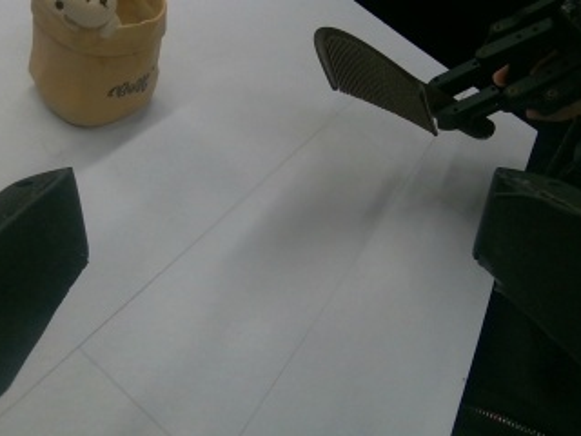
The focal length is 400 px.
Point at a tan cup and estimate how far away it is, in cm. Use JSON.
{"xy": [93, 71], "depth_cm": 23.9}
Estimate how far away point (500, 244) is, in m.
0.08
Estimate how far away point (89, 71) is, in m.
0.24
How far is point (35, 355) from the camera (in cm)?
19.3
